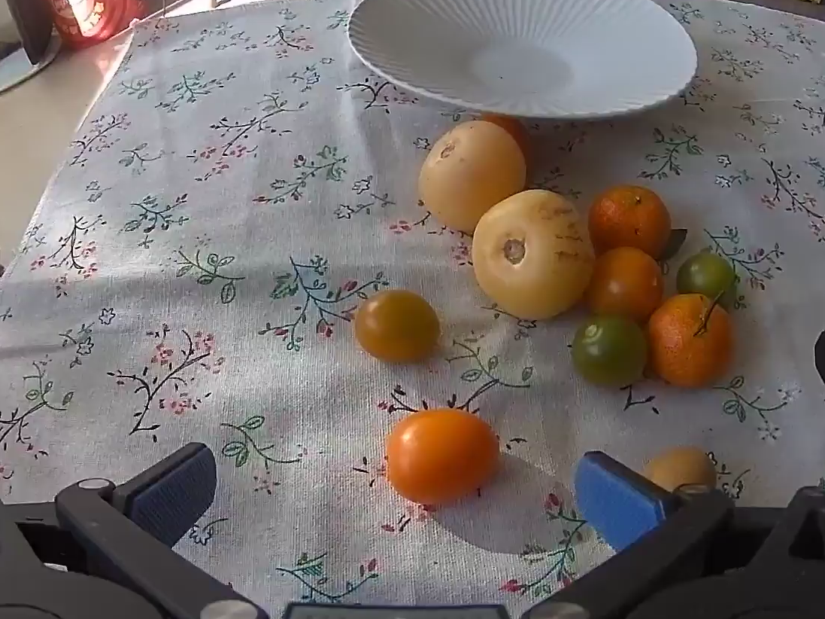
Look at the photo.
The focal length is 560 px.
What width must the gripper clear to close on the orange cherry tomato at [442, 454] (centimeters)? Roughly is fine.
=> ~4 cm
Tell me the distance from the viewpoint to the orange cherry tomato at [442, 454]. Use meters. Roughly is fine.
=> ~0.18 m
